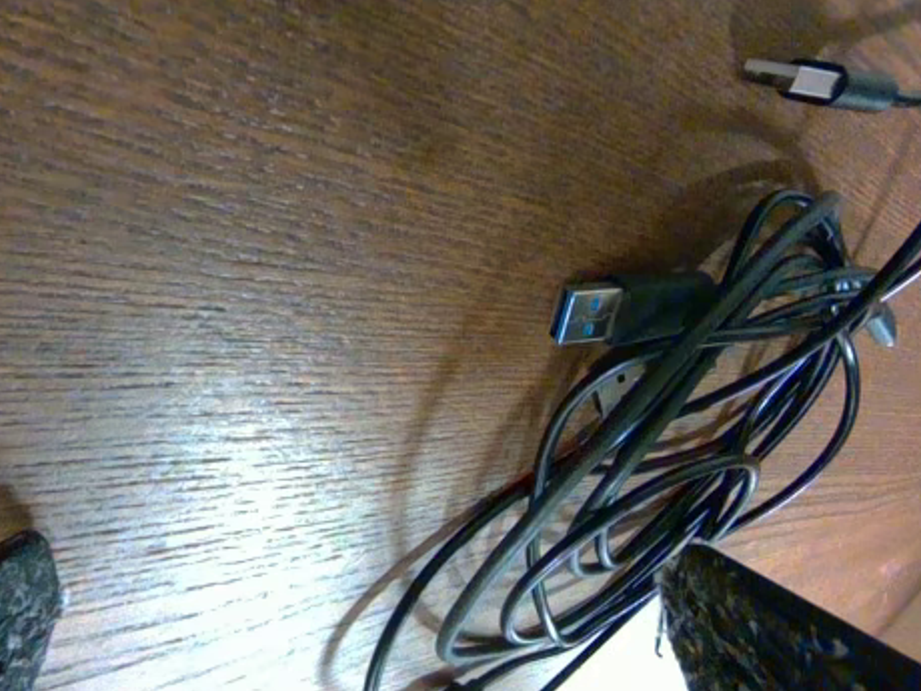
- How far left or right of the fingertips is the plug @ (x=811, y=81), in centimeters?
- Right 9.3 centimetres.
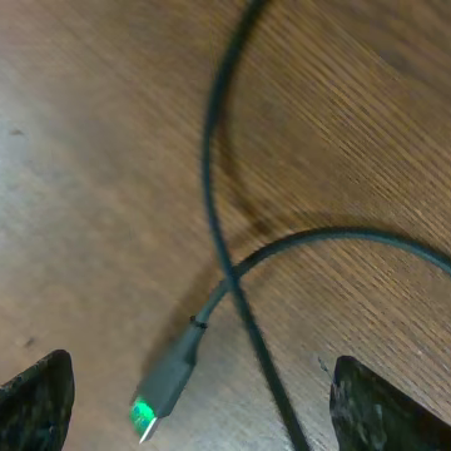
- How far left or right of the fingertips is the plug, in centimeters?
- Left 1.5 centimetres.
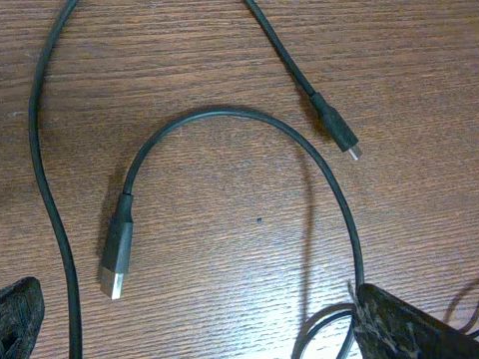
- How far left or right of the fingertips is the small plug @ (x=116, y=257), in centimeters?
- Left 4.1 centimetres.
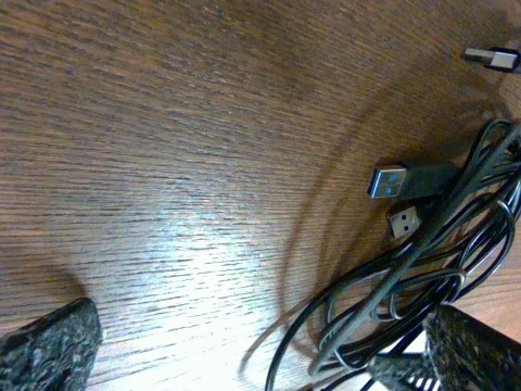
- How far left or right of the fingertips is the small plug @ (x=506, y=60), in centimeters?
- Right 9.6 centimetres.
